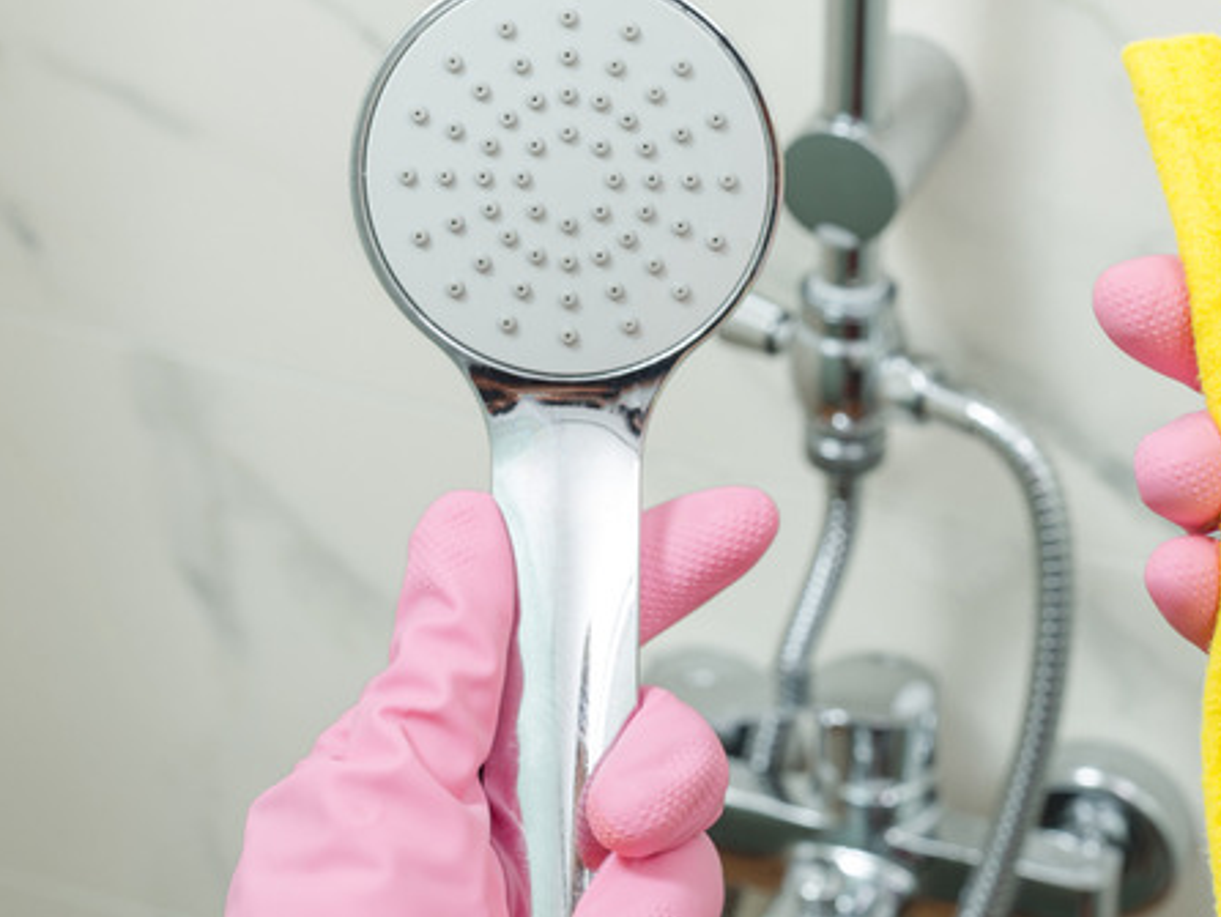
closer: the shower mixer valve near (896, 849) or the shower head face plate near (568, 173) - the shower head face plate
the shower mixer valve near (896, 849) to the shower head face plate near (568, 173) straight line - 28.4 cm
